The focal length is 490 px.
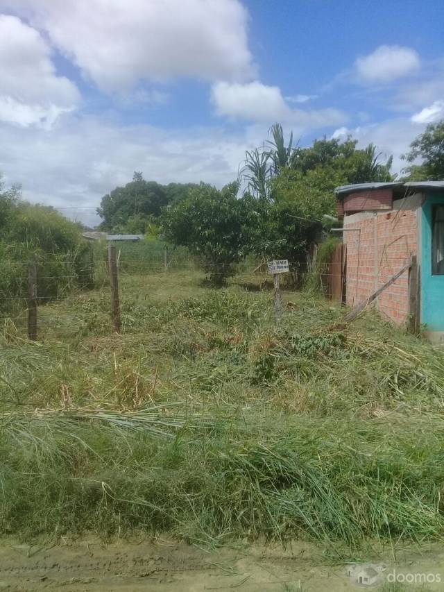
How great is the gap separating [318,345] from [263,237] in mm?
9624

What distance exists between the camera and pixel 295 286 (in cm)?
1475

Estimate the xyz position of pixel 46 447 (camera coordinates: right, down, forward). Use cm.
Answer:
(-137, 119, 382)

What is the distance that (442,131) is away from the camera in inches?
826

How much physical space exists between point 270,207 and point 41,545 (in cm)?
1340

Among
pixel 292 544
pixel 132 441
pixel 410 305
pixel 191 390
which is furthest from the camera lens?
pixel 410 305

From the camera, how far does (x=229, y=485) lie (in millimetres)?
3588

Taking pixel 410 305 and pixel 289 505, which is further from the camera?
pixel 410 305

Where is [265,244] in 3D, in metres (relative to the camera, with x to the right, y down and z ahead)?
(1.35, -1.60, 15.30)

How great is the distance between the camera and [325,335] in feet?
21.1

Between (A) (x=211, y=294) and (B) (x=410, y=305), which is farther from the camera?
(A) (x=211, y=294)

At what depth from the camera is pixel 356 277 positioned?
37.3 feet

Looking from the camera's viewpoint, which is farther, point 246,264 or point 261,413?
point 246,264

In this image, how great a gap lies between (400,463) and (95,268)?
39.4 feet

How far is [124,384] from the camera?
498cm

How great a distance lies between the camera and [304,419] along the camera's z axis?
14.7 feet

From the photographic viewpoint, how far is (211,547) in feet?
10.7

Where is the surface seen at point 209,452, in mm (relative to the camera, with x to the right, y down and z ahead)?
(-98, 1196, 3750)

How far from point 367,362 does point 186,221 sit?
422 inches

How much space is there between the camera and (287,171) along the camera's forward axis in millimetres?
22281

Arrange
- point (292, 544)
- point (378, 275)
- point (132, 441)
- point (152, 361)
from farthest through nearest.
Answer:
point (378, 275) → point (152, 361) → point (132, 441) → point (292, 544)

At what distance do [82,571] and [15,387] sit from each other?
271 cm

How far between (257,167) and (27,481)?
22.4 metres
